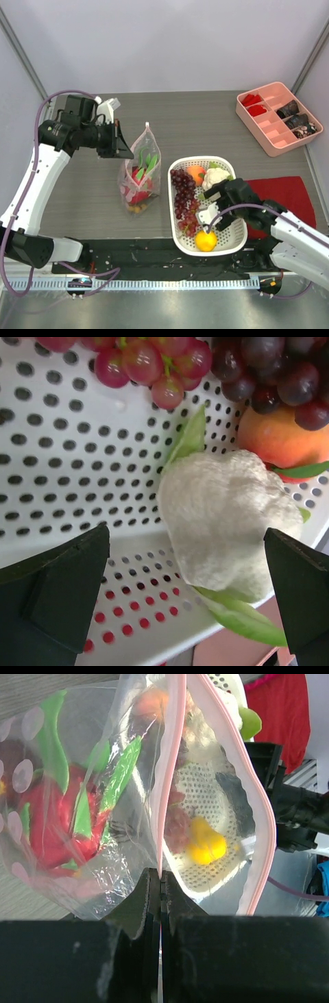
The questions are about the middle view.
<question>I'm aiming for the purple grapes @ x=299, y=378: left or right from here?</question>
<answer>Right</answer>
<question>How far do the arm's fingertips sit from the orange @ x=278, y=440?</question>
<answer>Around 3.6in</answer>
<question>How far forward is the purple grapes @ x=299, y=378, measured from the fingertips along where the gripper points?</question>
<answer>Around 2.2in</answer>
